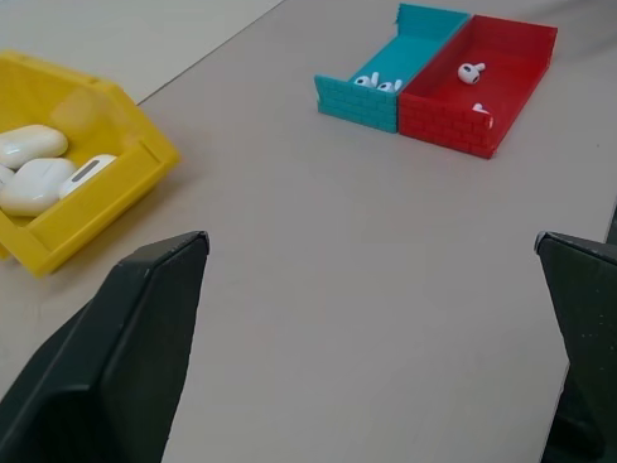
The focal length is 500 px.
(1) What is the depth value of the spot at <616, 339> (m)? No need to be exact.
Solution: 0.07 metres
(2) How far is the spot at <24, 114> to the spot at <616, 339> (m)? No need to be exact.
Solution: 0.43 metres
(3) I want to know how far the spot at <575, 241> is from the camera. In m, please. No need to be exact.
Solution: 0.09 metres
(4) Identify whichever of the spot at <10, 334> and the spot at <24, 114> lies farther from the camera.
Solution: the spot at <24, 114>
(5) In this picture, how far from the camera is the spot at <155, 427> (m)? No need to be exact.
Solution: 0.08 metres
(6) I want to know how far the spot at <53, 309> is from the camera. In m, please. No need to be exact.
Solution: 0.29 metres
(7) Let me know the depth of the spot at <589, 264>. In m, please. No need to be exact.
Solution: 0.08 metres
